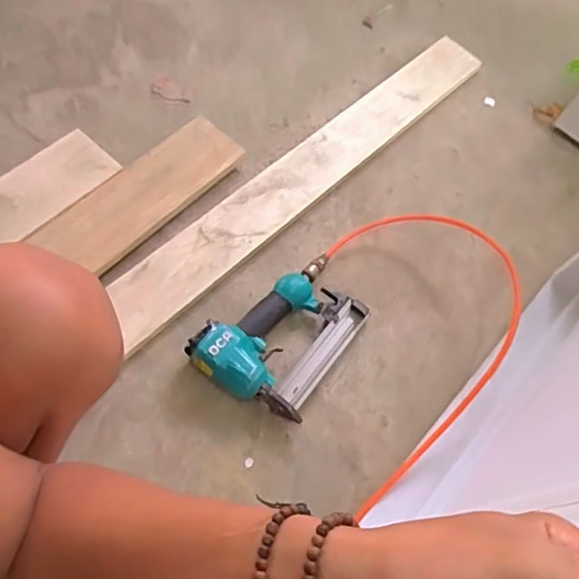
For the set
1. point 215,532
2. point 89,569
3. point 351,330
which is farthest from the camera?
point 351,330

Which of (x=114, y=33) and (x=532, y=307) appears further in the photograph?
(x=114, y=33)

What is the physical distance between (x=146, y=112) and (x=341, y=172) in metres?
0.371

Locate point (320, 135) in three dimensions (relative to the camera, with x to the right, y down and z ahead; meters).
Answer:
(0.055, -0.272, 1.031)

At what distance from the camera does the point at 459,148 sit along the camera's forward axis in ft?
3.649

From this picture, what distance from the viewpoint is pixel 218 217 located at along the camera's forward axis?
89.3 centimetres

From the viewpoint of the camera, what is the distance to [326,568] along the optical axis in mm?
202

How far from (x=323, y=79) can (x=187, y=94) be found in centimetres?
29.9

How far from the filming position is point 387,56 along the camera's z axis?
3.996 ft

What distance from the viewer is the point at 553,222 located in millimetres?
1062

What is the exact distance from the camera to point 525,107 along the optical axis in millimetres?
1206

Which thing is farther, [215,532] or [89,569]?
[89,569]

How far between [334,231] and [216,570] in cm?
75.7

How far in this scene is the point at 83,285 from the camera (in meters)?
0.361

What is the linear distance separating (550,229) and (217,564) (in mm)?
987

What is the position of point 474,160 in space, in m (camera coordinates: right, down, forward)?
(0.356, -0.246, 1.109)

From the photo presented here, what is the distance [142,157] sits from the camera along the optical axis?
0.927 m

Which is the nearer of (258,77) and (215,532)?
(215,532)

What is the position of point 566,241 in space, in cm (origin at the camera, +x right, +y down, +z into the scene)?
(50.4, -8.4, 103.8)

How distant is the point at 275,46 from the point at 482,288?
2.188ft

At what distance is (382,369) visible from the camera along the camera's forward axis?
0.831 meters

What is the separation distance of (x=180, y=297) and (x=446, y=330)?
0.418 metres

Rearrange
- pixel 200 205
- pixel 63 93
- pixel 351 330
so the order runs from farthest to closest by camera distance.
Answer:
1. pixel 63 93
2. pixel 200 205
3. pixel 351 330
